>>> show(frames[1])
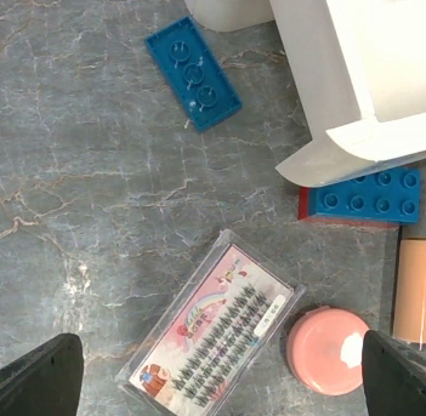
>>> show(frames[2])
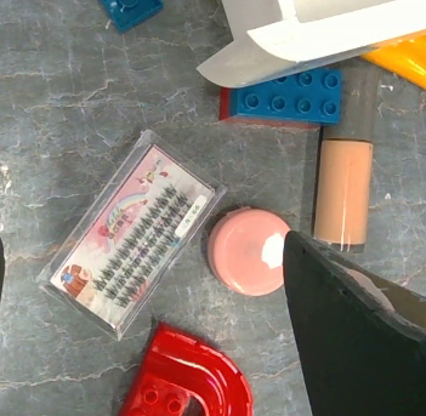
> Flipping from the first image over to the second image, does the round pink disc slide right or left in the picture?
Left.
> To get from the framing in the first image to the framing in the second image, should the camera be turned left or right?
Right.
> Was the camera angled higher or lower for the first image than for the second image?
Higher.
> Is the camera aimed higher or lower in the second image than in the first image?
Lower.
